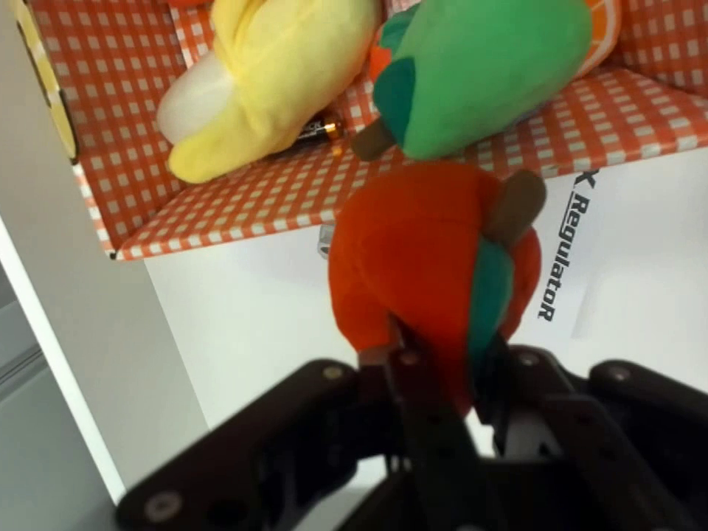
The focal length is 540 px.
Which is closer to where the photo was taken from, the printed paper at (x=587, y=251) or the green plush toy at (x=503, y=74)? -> the green plush toy
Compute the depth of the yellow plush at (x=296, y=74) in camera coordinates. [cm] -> 24.4 cm
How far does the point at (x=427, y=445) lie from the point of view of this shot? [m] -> 0.091 m
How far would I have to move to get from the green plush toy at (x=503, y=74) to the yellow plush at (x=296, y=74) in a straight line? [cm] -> 10.2 cm
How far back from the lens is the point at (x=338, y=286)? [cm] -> 15.9 cm
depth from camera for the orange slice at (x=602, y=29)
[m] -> 0.227 m
